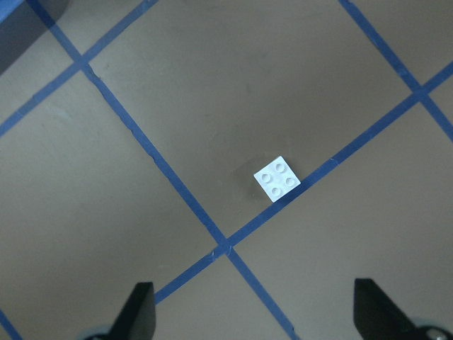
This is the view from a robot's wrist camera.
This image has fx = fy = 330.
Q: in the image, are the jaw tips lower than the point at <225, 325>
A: no
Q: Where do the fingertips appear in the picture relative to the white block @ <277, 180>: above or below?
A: below
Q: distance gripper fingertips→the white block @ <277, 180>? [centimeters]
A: ~16.6 centimeters
